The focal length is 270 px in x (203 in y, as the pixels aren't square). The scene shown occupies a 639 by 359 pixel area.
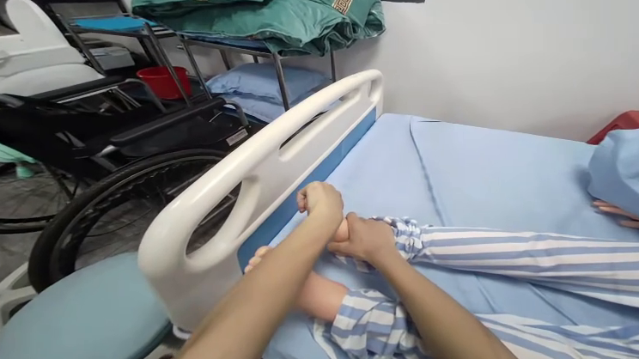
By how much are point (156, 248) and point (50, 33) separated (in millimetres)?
1320

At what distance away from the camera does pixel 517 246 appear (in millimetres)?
449

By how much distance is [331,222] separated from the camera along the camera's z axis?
394mm

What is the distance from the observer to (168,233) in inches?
14.69

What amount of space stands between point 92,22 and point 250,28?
123.9 cm

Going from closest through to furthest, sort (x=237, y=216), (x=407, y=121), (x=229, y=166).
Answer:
1. (x=229, y=166)
2. (x=237, y=216)
3. (x=407, y=121)

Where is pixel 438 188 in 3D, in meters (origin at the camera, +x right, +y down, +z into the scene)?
(0.309, 0.030, 0.665)

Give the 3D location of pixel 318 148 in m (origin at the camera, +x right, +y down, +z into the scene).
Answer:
(0.000, -0.093, 0.598)

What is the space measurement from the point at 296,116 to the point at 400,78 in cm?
126.7

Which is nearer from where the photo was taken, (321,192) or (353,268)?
(321,192)

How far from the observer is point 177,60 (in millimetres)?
2072

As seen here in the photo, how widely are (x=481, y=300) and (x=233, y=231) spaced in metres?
0.442

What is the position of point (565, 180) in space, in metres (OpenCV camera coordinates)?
(0.700, 0.014, 0.658)

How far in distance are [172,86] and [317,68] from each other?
84.6cm

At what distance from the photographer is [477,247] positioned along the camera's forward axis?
464mm

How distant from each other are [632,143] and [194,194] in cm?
87.8

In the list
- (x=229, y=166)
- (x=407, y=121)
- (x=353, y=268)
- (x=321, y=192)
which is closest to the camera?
(x=229, y=166)

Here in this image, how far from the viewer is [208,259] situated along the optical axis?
1.482 ft

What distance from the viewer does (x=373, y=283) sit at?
1.659 ft

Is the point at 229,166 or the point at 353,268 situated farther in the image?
the point at 353,268

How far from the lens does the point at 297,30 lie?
2.575 ft

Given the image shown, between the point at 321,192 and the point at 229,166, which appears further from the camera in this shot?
the point at 321,192

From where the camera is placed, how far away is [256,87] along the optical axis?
52.70 inches
